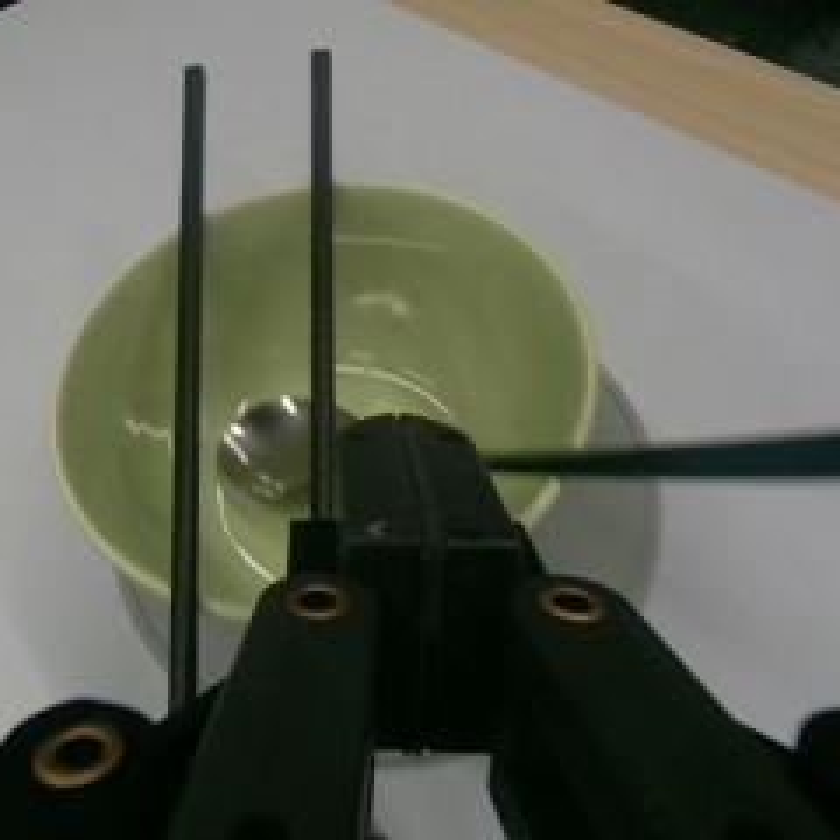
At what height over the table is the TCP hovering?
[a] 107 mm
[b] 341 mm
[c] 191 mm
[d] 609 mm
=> [a]
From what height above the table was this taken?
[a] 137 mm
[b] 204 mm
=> [b]
